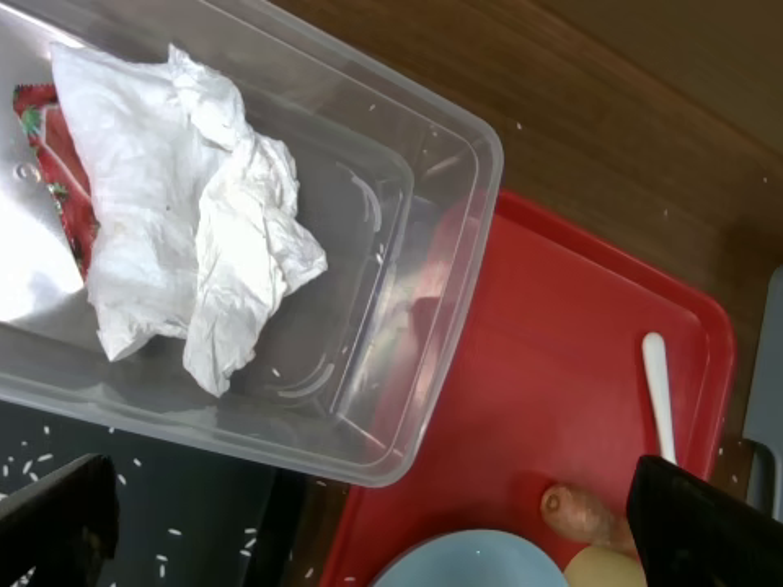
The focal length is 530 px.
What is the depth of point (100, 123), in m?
0.271
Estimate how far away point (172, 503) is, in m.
0.302
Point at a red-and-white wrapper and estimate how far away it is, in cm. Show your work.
Location: (57, 155)
Edges: (29, 86), (91, 249)
Size in the image = √((91 − 29)² + (249 − 86)²) = 174 px
Physical size ≈ 8.9 cm
Distance from the camera = focal length × physical size / size in the image = 530 × 8.9 / 174 = 27.1 cm
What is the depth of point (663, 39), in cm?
43.9
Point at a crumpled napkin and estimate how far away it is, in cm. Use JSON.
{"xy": [204, 229], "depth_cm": 28.6}
